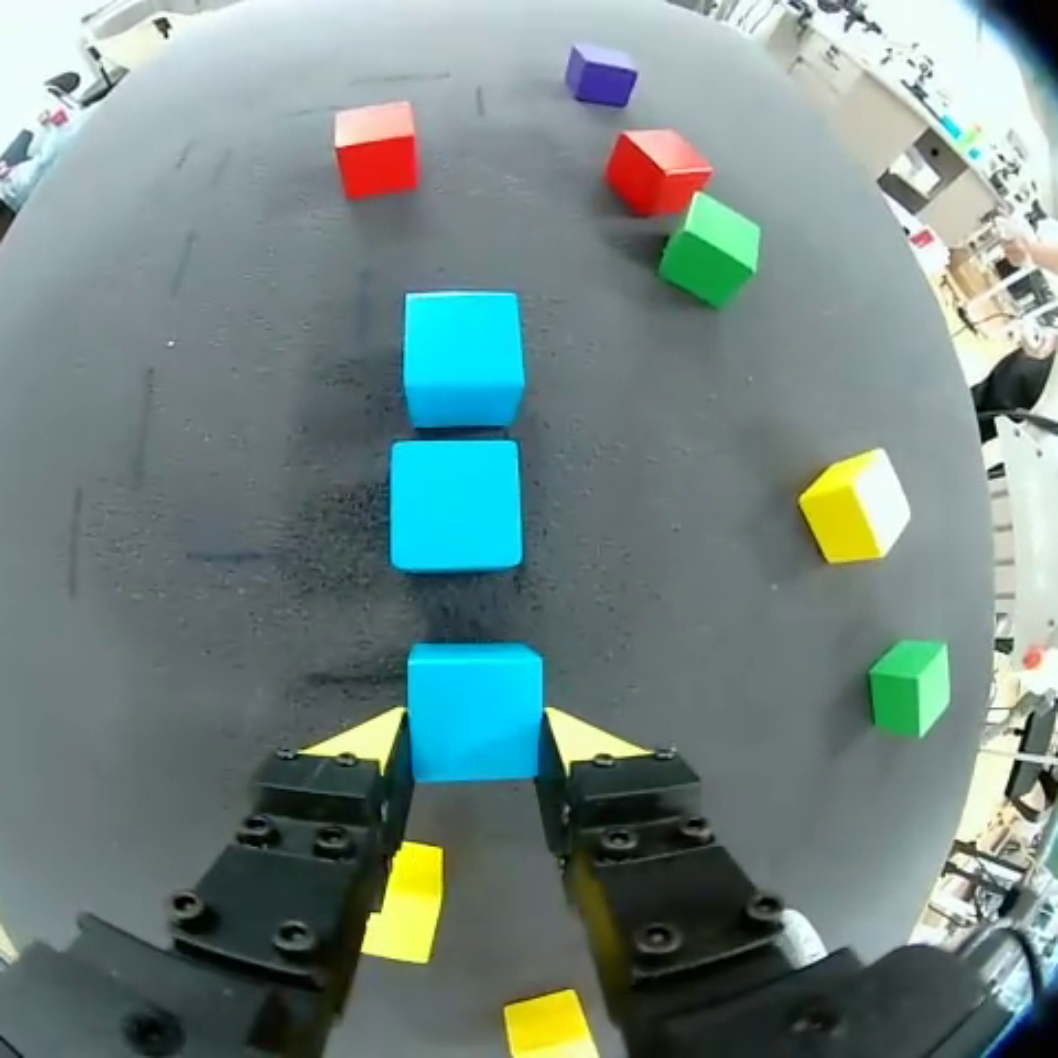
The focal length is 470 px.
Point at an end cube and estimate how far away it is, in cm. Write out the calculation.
Position in the image: (474, 710)
Opposite edges: (408, 714), (543, 714)
Size in pixels = 543 - 408 = 135 px
True size ~ 3.1 cm
Distance from the camera = focal length * true size / size in pixels = 470 * 3.1 / 135 = 10.8 cm
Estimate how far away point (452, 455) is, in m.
0.108
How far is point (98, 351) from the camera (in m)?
0.136
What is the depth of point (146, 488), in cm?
13.2
